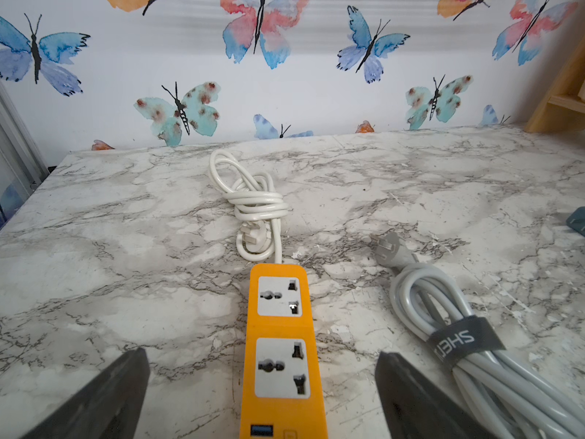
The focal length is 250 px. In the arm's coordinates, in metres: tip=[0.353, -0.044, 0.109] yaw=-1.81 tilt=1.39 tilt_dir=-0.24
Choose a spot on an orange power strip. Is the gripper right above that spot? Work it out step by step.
Orange power strip: pixel (283, 392)
Where the gripper would land: (259, 426)
Error right in the image ≈ 0.014 m
Error up in the image ≈ 0.016 m
Image right, in the arm's axes = (cos(yaw), sin(yaw)) = (cos(-1.81), sin(-1.81)) = (-0.237, -0.972)
Image up, in the arm's axes = (-sin(yaw), cos(yaw)) = (0.972, -0.237)
Move = error right × image right + error up × image up = 0.014 × (-0.237, -0.972) + 0.016 × (0.972, -0.237) = (0.012, -0.017) m
Goal = tip + move = (0.353, -0.044) + (0.012, -0.017) = (0.365, -0.061) m
Length of the move = √(0.012² + (-0.017)²) = 0.021 m
Lined up (within 0.02 m)? 0.021 ≥ 0.02, so no
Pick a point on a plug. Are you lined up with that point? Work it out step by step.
Plug: pixel (393, 254)
Where the gripper would land: (259, 426)
Error right in the image ≈ 0.134 m
Error up in the image ≈ 0.135 m
Image right, in the arm's axes = (cos(yaw), sin(yaw)) = (cos(-1.81), sin(-1.81)) = (-0.237, -0.972)
Image up, in the arm's axes = (-sin(yaw), cos(yaw)) = (0.972, -0.237)
Move = error right × image right + error up × image up = 0.134 × (-0.237, -0.972) + 0.135 × (0.972, -0.237) = (0.099, -0.162) m
Goal = tip + move = (0.353, -0.044) + (0.099, -0.162) = (0.452, -0.206) m
Length of the move = √(0.099² + (-0.162)²) = 0.190 m
Lined up (within 0.02 m)? 0.190 ≥ 0.02, so no
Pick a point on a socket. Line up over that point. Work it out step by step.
Socket: pixel (280, 354)
Where the gripper would land: (259, 426)
Error right in the image ≈ 0.014 m
Error up in the image ≈ 0.037 m
Image right, in the arm's axes = (cos(yaw), sin(yaw)) = (cos(-1.81), sin(-1.81)) = (-0.237, -0.972)
Image up, in the arm's axes = (-sin(yaw), cos(yaw)) = (0.972, -0.237)
Move = error right × image right + error up × image up = 0.014 × (-0.237, -0.972) + 0.037 × (0.972, -0.237) = (0.033, -0.022) m
Goal = tip + move = (0.353, -0.044) + (0.033, -0.022) = (0.386, -0.066) m
Length of the move = √(0.033² + (-0.022)²) = 0.040 m
Lined up already (within 0.02 m)? 0.040 ≥ 0.02, so no
